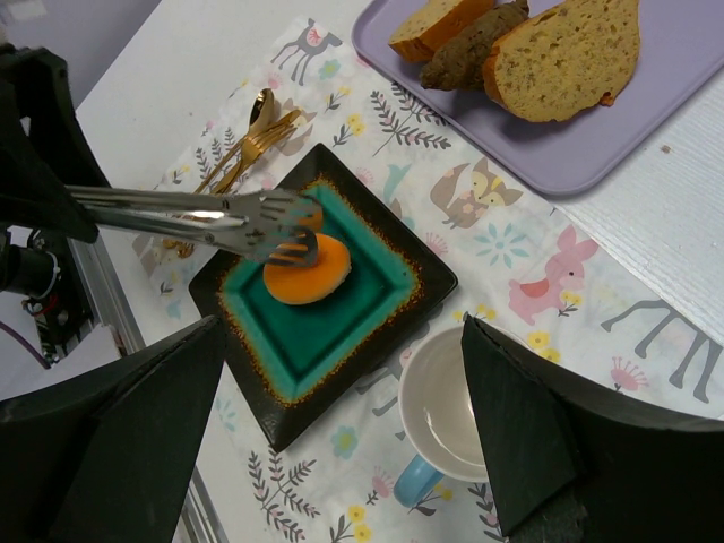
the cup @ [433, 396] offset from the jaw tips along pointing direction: 2.9 centimeters
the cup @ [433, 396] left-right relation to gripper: right
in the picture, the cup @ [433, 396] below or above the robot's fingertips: below
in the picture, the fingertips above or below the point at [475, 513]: above
